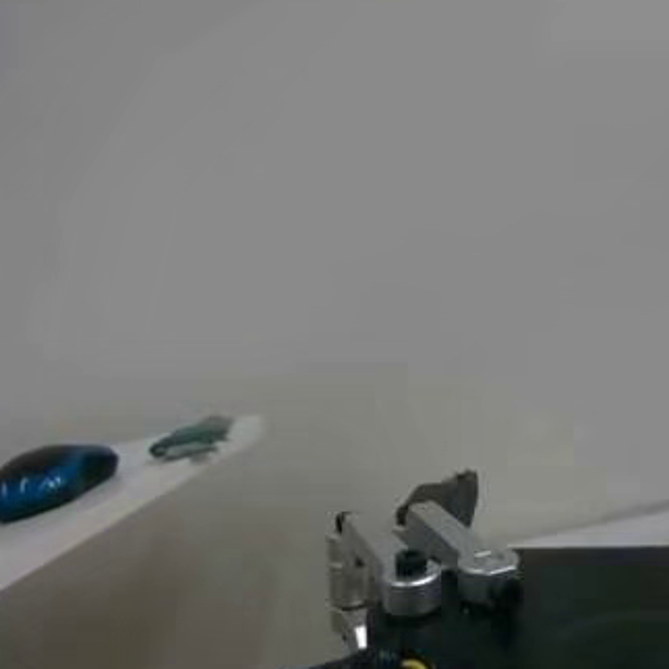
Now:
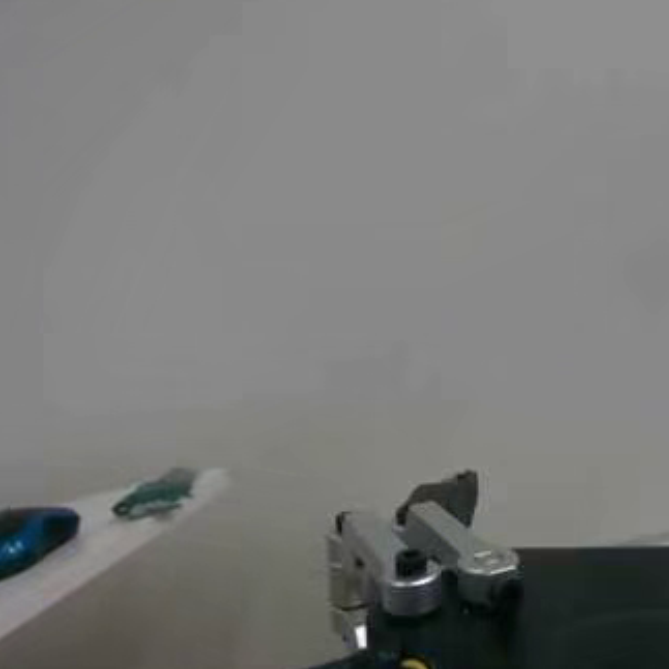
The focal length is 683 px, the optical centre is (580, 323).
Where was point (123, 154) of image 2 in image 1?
[157, 99]
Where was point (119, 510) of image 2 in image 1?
[155, 451]
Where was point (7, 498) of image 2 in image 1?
[50, 443]
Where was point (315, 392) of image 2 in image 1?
[349, 343]
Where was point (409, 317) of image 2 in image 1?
[442, 268]
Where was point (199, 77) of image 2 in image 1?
[232, 19]
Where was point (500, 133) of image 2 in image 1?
[537, 77]
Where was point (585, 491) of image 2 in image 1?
[620, 449]
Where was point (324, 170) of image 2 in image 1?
[357, 116]
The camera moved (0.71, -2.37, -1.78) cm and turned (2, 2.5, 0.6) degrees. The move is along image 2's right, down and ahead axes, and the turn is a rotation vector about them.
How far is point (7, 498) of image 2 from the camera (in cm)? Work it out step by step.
Match in image 1: (50, 443)
Lens distortion: too large to triangulate
Depth by eye ~ 67.2 cm
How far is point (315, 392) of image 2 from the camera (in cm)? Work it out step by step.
Match in image 1: (349, 343)
Lens distortion: small
Corrected for the turn = (349, 343) rotated by (-2, -2.5, -0.6) degrees = (315, 370)
Parallax in y = 370 - 392 = -22 px
Pixels from centre = 370 - 323 = 47 px
Depth = (focal length * move down - pixels from centre * move ahead) / parallax = (683 * (-2.37) - 47 * (-1.78)) / (-22) = (-1618.71 - (-83.66)) / (-22) = -1535.05 / (-22) = 69.8 cm
